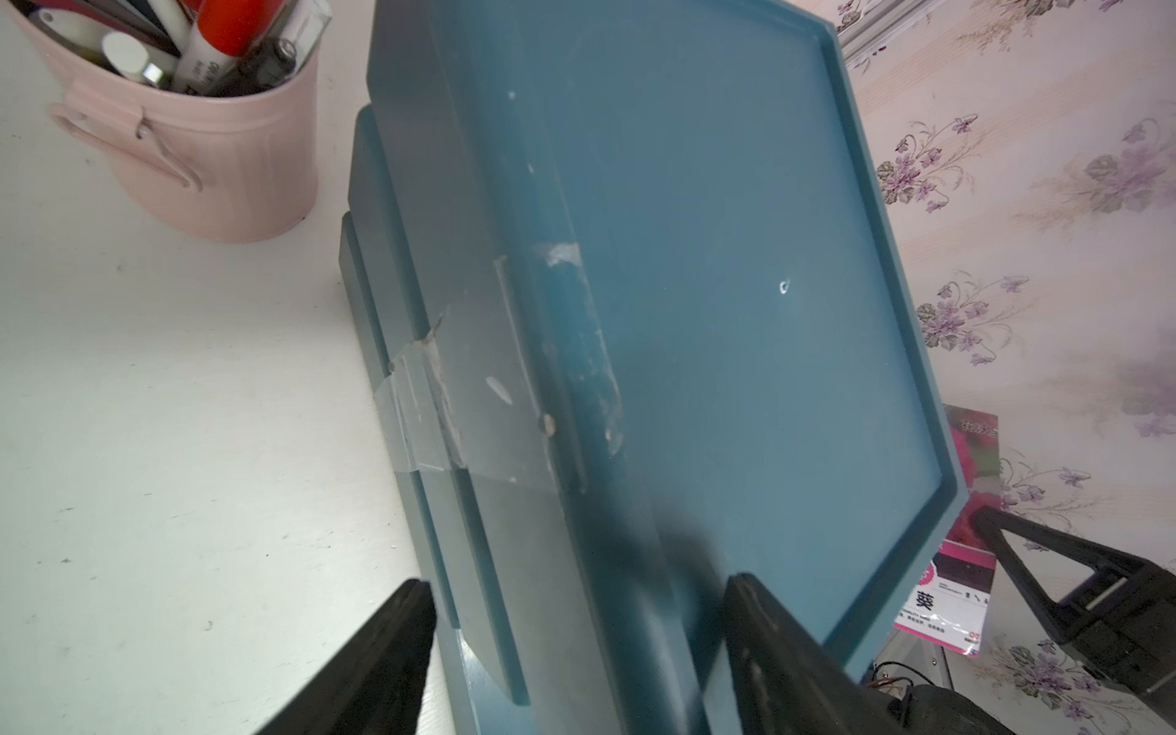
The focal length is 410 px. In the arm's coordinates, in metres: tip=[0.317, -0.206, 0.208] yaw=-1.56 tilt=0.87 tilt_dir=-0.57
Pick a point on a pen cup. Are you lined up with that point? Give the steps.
Pen cup: at (210, 162)
Going straight down, the gripper lands at: (580, 595)
Offset right in the picture: about -0.105 m
Offset up in the picture: about 0.144 m
Picture right, in the arm's axes = (cos(yaw), sin(yaw)) = (cos(-1.56), sin(-1.56)) = (0.011, -1.000)
Picture up, in the arm's axes = (-sin(yaw), cos(yaw)) = (1.000, 0.011)
Move = offset right * picture right + offset up * picture up = -0.105 * (0.011, -1.000) + 0.144 * (1.000, 0.011) = (0.143, 0.107) m
New position = tip + move = (0.317, -0.206) + (0.143, 0.107) = (0.460, -0.099) m
Distance to move = sqrt(0.143^2 + 0.107^2) = 0.179 m
Lined up (within 0.02 m)? 0.179 >= 0.02, so no
